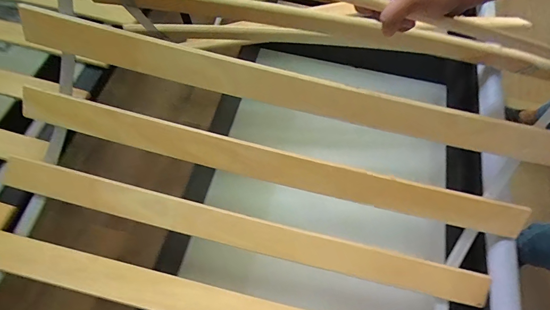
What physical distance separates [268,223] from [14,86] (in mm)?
499

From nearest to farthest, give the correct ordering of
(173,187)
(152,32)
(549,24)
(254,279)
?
(152,32) → (254,279) → (173,187) → (549,24)

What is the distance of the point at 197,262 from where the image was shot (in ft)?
2.242

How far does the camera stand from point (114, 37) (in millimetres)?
412

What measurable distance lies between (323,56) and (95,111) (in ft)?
2.060

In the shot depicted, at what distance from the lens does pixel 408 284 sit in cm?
49.9

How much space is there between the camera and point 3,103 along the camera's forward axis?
1.977ft

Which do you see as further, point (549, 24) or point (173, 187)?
point (549, 24)

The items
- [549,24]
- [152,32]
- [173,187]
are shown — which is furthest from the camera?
[549,24]

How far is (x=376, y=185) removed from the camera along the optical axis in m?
0.482

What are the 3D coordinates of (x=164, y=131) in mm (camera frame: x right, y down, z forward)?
(-153, -33, 470)

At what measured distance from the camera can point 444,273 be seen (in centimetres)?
50.6

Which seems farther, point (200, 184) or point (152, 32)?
point (200, 184)

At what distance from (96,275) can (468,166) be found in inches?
25.89

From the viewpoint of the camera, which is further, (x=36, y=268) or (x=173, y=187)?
(x=173, y=187)

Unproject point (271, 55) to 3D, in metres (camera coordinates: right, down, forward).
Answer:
(-0.011, -0.283, 0.960)

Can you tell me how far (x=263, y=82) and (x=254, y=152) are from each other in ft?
0.317

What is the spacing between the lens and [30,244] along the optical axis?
1.545 feet

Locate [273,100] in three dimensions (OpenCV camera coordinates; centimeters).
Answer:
(-0.2, -7.2, 45.2)

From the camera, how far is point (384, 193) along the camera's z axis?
0.487 meters

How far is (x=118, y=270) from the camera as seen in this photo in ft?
1.533

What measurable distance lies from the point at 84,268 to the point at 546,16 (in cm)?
135.5

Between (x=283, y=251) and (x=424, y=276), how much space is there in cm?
21.4
